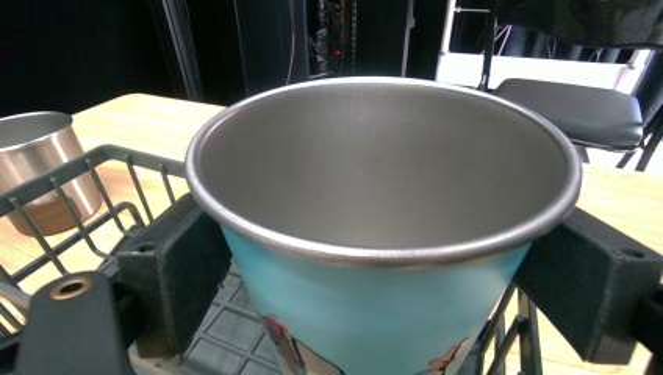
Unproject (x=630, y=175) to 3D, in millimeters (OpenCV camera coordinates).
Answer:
(306, -13, 342)

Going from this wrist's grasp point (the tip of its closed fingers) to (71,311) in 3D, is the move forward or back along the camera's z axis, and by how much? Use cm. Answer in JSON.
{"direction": "back", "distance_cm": 5.9}

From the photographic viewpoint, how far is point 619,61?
4.800 feet

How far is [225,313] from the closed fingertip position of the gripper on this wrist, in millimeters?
120

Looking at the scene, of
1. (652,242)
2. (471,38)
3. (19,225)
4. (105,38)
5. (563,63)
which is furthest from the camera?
(471,38)

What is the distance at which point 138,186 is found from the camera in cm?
20.4

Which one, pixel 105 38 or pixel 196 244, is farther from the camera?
pixel 105 38

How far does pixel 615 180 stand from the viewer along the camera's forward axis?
336mm

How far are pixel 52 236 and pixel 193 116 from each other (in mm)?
257

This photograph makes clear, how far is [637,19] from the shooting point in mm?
713

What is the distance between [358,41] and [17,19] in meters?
1.413

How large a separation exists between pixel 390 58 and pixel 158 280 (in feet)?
6.219

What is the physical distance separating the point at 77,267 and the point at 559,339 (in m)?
0.339

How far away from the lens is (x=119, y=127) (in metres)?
0.474

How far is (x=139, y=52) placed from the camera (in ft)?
4.261

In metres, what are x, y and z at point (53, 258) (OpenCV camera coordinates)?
(-0.149, 0.038, 0.181)

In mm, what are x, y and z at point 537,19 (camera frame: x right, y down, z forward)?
(492, -402, 800)

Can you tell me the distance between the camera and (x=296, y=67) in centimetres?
149.3

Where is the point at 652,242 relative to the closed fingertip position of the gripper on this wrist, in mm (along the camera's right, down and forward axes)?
(245, 35, 153)

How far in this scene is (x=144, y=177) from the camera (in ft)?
1.199

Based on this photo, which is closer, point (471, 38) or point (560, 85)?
point (560, 85)

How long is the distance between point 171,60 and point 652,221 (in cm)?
152.1

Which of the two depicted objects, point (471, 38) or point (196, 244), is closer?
point (196, 244)

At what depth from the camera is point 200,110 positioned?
51.6 centimetres

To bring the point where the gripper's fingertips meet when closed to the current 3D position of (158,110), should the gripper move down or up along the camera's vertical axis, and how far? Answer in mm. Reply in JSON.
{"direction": "up", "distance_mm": 130}

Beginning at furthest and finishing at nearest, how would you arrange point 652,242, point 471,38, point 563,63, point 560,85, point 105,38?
point 471,38 > point 563,63 > point 105,38 > point 560,85 > point 652,242

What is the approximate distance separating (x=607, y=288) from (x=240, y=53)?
142.6 centimetres
